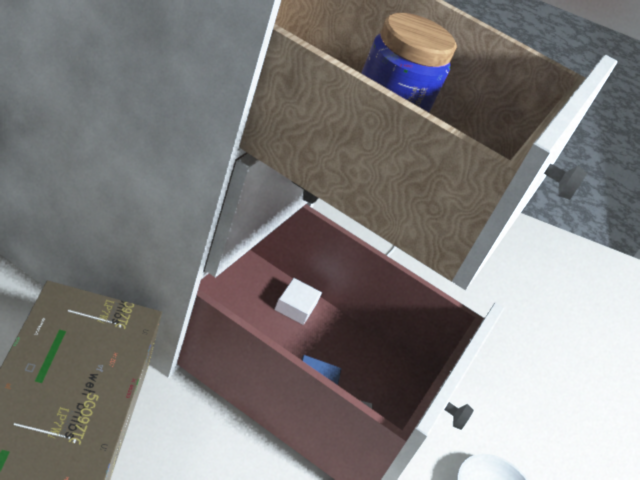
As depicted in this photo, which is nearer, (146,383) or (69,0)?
(69,0)

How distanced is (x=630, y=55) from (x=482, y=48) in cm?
449.6

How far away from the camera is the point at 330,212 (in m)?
1.06

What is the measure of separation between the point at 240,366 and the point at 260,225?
13.8 cm

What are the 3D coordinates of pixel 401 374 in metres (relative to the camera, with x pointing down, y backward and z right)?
(0.153, -0.859, 0.093)

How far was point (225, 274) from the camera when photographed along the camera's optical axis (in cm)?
89.2

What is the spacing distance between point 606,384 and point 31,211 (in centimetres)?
72.4

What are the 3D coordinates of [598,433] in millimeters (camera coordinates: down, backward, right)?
(231, -901, 333)

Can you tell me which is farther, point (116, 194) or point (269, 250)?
point (269, 250)

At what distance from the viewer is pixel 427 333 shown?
0.85 metres

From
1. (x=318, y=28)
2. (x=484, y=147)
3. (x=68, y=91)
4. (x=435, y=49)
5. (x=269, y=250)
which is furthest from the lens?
(x=269, y=250)

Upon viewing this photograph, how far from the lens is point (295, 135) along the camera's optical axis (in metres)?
0.57

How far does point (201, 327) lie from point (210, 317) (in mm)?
21

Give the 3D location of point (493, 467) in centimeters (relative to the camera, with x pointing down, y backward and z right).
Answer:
(24.1, -79.9, 18.4)

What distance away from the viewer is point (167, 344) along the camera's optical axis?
29.42 inches

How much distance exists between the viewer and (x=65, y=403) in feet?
2.03

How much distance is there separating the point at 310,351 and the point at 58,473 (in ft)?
1.09

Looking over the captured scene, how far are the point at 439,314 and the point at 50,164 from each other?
43.3cm

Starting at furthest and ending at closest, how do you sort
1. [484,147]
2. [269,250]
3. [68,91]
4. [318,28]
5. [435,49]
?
1. [269,250]
2. [318,28]
3. [68,91]
4. [435,49]
5. [484,147]

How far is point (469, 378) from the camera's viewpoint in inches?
35.57

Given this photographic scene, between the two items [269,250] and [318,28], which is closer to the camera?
[318,28]

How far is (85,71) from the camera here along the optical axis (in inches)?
24.81

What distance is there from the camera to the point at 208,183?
24.32 inches
